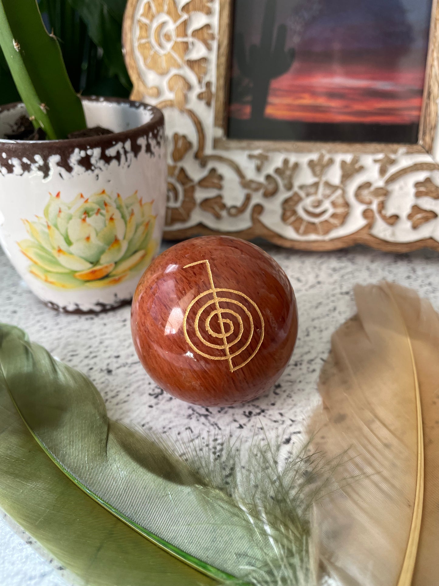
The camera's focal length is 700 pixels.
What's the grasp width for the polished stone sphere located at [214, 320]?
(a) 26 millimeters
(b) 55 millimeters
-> b
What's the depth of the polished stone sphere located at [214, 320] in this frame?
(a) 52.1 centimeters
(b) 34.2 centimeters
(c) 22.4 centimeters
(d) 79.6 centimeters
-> c
